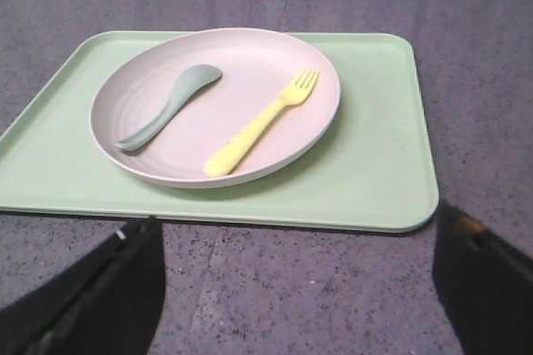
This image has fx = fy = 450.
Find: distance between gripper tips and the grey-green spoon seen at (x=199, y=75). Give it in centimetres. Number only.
36.5

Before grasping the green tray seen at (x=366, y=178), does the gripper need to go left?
no

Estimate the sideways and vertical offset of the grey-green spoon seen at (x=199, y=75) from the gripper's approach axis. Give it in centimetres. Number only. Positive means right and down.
[-9.5, 4.4]

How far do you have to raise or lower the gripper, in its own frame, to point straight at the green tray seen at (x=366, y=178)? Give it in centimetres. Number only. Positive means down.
9.7

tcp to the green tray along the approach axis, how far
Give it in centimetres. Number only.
22.6

